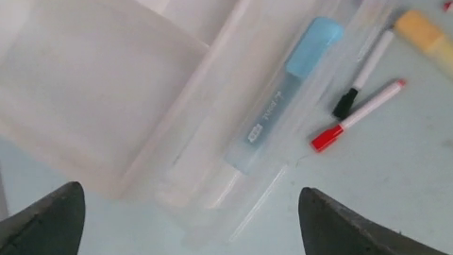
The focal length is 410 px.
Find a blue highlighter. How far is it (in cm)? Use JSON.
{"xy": [323, 33], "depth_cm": 26.6}
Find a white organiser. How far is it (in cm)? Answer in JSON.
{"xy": [95, 23], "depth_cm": 27.1}
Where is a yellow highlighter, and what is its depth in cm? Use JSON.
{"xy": [415, 27], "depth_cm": 38.0}
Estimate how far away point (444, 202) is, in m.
0.361
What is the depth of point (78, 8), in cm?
27.8
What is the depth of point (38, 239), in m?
0.106
